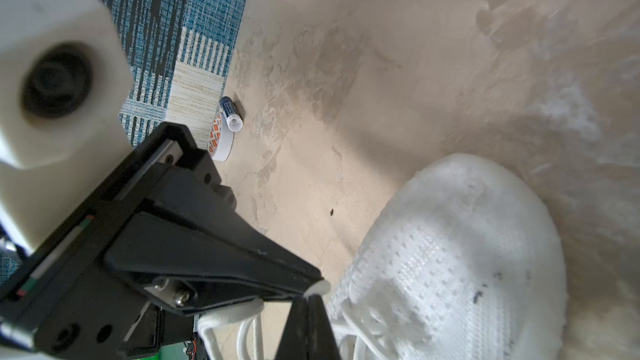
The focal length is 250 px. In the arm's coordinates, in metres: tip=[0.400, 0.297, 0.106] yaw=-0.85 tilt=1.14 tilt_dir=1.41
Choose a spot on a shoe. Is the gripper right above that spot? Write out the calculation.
Shoe: at (456, 259)
Where the gripper would land: (392, 298)
Error right in the picture ≈ 0.031 m
Error up in the picture ≈ 0.017 m
Picture right, in the arm's axes = (cos(yaw), sin(yaw)) = (cos(-0.85), sin(-0.85)) = (0.660, -0.751)
Picture up, in the arm's axes = (-sin(yaw), cos(yaw)) = (0.751, 0.660)
Move = error right × picture right + error up × picture up = 0.031 × (0.660, -0.751) + 0.017 × (0.751, 0.660) = (0.033, -0.012) m
New position = tip + move = (0.400, 0.297) + (0.033, -0.012) = (0.433, 0.285) m
Length of the move = √(0.033² + (-0.012)²) = 0.035 m
Lined up (within 0.02 m)? 0.035 ≥ 0.02, so no
